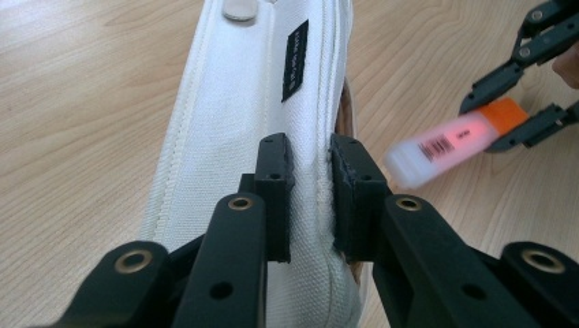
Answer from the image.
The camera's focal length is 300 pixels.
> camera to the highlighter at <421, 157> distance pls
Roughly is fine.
About 15 centimetres from the camera.
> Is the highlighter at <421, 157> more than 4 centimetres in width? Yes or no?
no
